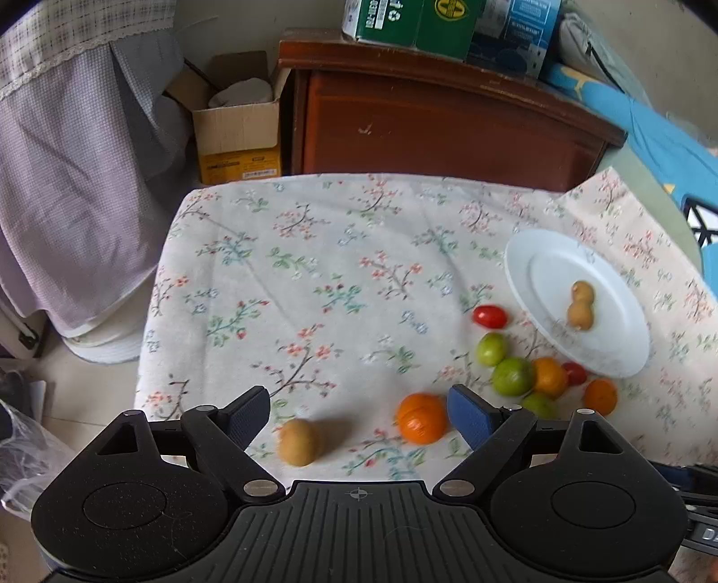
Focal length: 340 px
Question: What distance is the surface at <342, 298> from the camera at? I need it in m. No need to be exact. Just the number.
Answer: 0.27

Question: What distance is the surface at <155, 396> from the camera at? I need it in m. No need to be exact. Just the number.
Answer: 0.19

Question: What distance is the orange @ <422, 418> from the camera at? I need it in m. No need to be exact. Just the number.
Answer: 0.19

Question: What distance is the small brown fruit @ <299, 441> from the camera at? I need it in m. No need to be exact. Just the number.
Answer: 0.17

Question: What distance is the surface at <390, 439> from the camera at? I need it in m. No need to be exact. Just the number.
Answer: 0.20

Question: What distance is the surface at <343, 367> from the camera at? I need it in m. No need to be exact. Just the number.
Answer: 0.23

